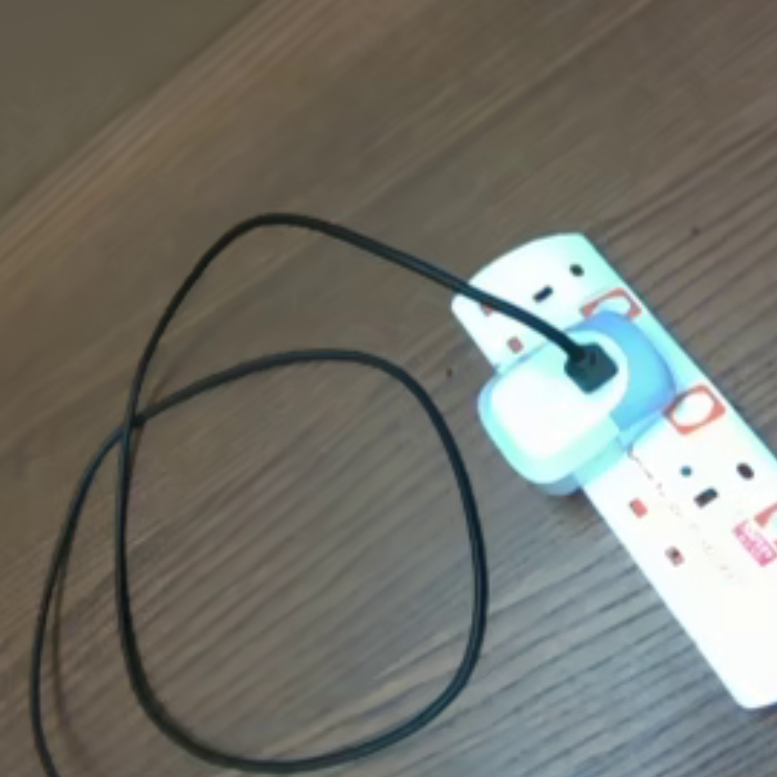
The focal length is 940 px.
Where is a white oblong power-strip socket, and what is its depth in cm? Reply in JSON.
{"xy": [752, 568], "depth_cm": 33.2}
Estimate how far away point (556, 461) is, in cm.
34.8
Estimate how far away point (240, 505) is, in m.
0.459
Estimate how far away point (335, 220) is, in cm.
48.6
